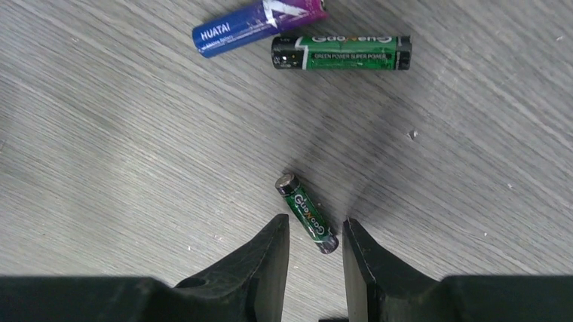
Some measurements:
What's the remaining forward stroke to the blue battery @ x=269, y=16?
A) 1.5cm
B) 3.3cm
A
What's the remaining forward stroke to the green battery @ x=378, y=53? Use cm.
0.8cm.
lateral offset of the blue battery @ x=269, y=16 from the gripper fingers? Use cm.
1.2cm to the left.
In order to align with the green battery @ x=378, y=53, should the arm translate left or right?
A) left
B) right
B
